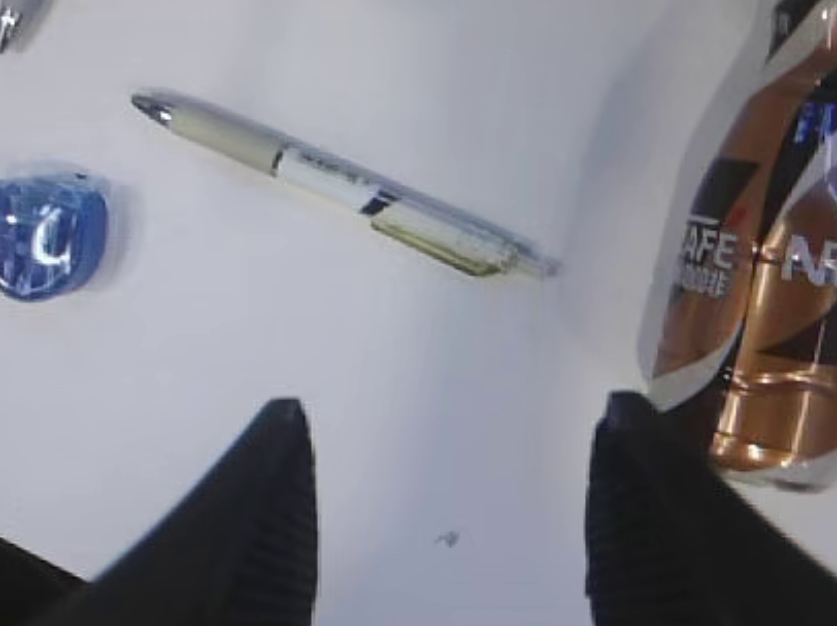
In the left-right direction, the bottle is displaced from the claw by 3.7 inches right.
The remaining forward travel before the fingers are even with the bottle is 5.5 inches.
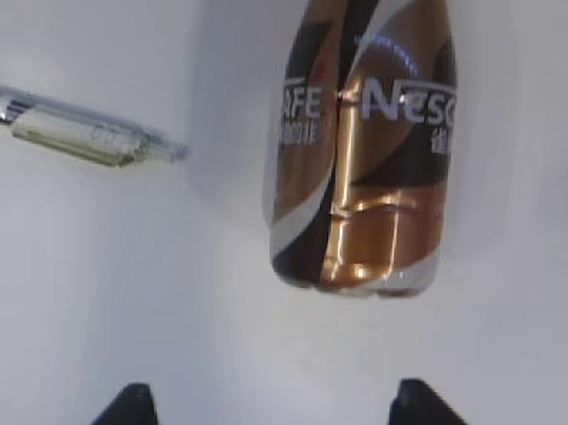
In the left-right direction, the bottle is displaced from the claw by 1.3 inches right.
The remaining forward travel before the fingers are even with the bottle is 4.4 inches.
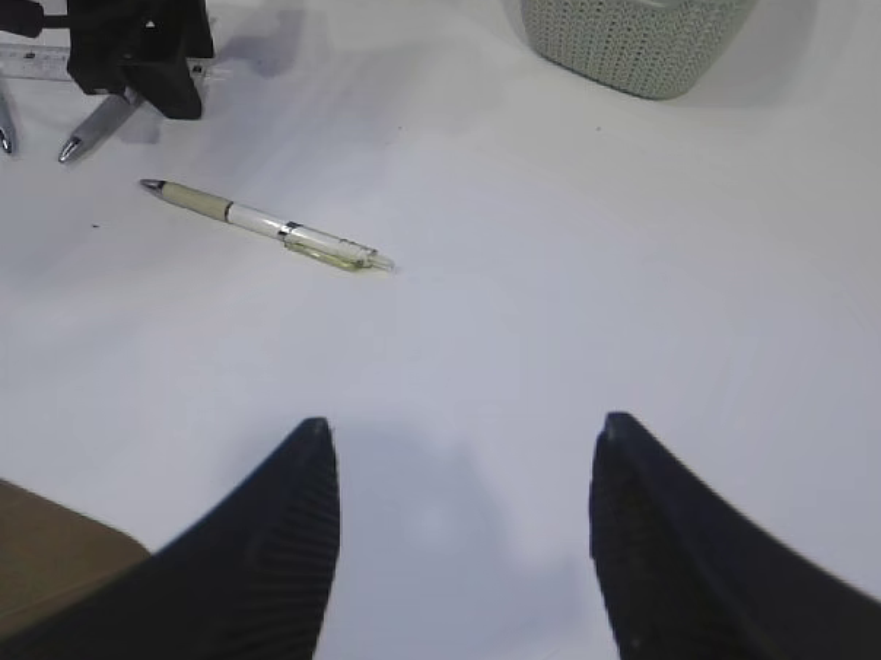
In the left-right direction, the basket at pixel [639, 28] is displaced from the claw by 4.5 inches right.
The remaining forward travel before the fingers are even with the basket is 13.9 inches.
